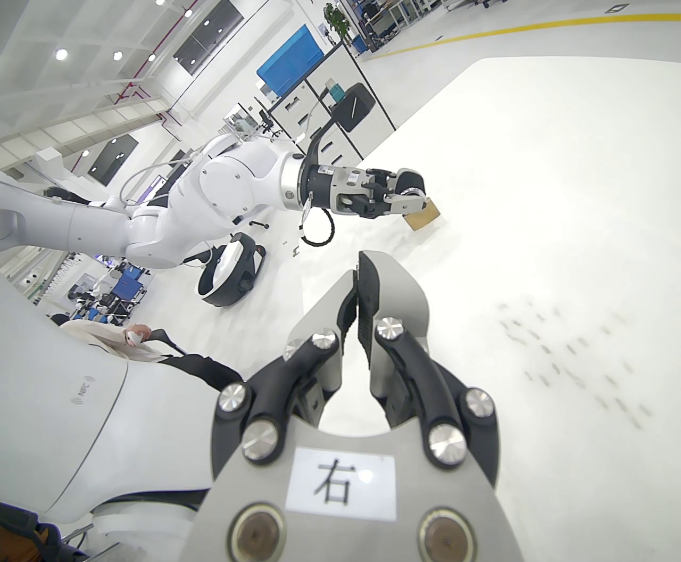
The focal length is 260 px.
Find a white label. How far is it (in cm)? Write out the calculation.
Position in the image: (330, 482)
Edges: (290, 479), (396, 489)
Apparent size = sqrt((396 - 290)**2 + (489 - 479)**2) = 106 px
Real size ~ 2.2 cm
Depth = focal length * real size / apparent size = 260 * 2.2 / 106 = 5.4 cm
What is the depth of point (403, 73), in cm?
361.3
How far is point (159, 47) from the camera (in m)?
4.66
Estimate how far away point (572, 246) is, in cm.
21.8
